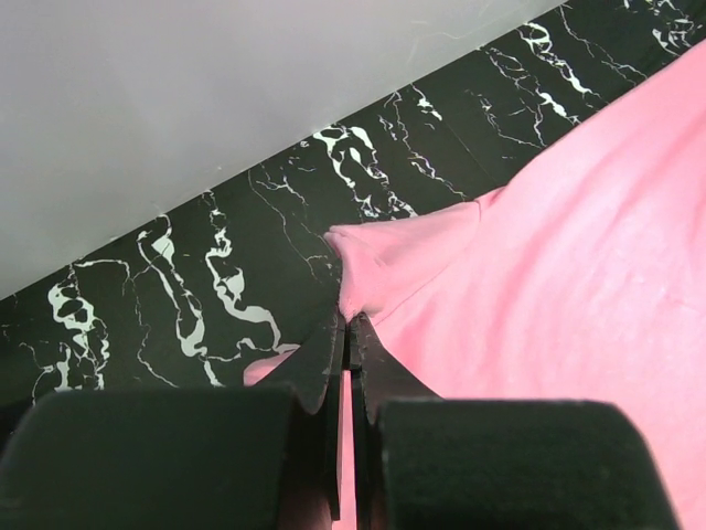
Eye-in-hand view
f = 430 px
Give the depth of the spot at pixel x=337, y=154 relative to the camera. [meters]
0.348 meters or so.
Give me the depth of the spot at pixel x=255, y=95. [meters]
Around 0.276 meters.
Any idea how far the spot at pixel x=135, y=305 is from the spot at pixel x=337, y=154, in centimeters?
19.0 centimeters or so.
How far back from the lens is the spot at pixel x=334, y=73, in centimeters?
30.4 centimeters.
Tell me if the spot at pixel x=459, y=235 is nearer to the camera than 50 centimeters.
Yes.
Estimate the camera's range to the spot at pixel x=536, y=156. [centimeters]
Estimated at 34.9 centimeters.
